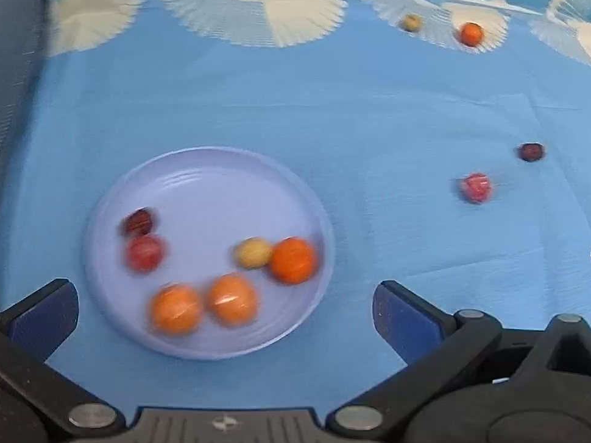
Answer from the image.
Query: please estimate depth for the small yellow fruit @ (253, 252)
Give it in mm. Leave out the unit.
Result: 367
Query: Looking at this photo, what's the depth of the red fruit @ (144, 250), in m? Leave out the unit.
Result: 0.36
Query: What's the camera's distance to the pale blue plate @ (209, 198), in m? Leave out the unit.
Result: 0.42
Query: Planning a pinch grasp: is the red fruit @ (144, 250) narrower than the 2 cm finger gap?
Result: no
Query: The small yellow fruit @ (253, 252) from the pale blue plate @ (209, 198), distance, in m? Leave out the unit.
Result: 0.07
